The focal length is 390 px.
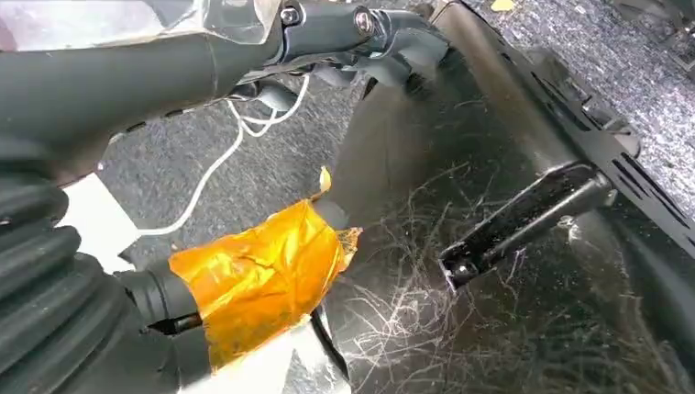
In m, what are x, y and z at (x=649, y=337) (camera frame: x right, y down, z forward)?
(0.043, 0.020, 0.056)

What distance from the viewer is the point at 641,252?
69 mm

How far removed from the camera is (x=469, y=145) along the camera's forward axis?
0.319 feet

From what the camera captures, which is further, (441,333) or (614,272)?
(441,333)

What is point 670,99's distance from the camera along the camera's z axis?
1.705ft

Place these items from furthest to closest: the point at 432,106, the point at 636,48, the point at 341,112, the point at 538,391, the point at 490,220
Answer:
1. the point at 341,112
2. the point at 636,48
3. the point at 432,106
4. the point at 490,220
5. the point at 538,391

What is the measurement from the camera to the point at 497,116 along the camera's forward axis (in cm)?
9.4

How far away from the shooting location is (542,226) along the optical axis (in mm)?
82

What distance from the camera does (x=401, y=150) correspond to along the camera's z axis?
12.2cm

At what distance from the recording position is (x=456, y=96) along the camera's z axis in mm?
109

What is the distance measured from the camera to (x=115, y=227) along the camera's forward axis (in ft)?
3.56

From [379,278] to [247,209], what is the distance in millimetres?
854

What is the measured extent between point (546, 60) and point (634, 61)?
111mm

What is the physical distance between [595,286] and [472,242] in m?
0.03

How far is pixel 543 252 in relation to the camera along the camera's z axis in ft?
0.25

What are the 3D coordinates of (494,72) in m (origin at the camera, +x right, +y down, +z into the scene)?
(0.039, -0.033, 0.103)

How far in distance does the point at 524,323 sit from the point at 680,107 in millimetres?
624

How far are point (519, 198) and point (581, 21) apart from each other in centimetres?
60.8

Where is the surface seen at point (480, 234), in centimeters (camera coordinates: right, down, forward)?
(3.0, 0.9, 8.9)

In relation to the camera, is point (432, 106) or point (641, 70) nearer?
point (432, 106)

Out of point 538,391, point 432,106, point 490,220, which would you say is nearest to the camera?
point 538,391
